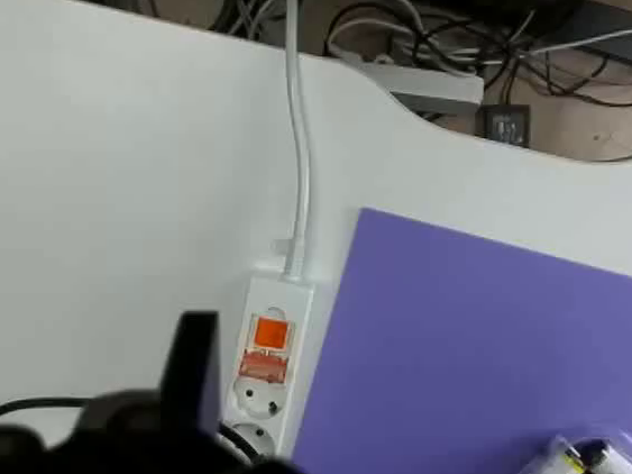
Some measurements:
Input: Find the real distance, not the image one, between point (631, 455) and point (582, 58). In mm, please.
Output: 996 millimeters
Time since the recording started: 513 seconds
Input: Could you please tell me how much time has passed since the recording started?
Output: 513 seconds
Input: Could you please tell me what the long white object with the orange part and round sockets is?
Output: It is a power strip with an orange switch.
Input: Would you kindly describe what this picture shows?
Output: The picture shows a white tabletop with a white power strip and a flat purple sheet on it, tangled cables beyond the table's edge, and a blurry dark gripper in the lower left.
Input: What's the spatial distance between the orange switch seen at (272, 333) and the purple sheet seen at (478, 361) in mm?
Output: 162 millimeters
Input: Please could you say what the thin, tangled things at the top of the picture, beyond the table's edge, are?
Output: They are black and white cables.
